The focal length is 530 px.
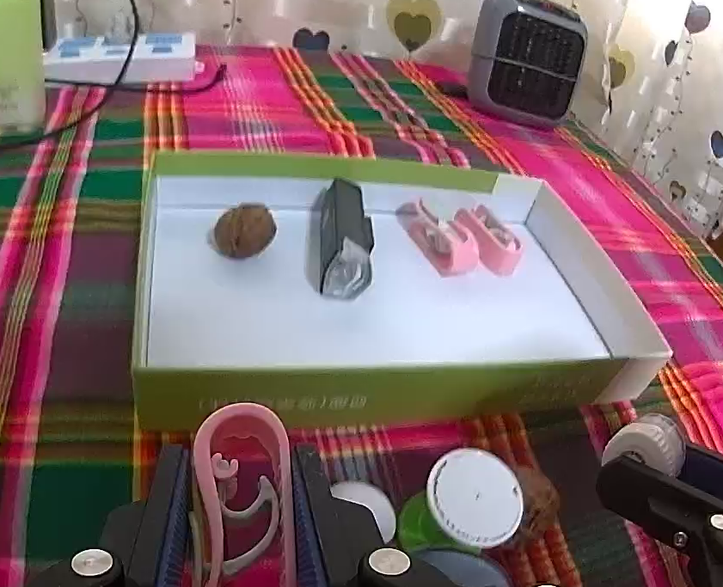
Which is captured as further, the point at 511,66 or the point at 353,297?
the point at 511,66

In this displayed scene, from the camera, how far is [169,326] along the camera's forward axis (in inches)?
8.34

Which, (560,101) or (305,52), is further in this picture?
(305,52)

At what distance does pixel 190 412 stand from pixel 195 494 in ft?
0.236

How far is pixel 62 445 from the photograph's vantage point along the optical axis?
0.525ft

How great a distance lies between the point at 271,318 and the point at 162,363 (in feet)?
0.177

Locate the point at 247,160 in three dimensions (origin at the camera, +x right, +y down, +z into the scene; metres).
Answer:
(-0.058, -0.070, 0.267)

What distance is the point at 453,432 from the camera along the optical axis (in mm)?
209

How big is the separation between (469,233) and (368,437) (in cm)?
13.2

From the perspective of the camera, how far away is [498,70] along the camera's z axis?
47.1 cm

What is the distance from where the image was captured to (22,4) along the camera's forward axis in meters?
0.260

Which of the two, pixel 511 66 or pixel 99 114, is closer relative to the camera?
pixel 99 114

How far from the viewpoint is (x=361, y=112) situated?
437 millimetres

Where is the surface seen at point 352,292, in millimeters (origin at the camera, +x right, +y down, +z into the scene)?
(-4, 0, 247)

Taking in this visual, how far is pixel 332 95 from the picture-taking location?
45.3 cm

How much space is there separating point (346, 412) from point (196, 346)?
0.225ft

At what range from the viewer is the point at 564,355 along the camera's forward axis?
0.261 metres
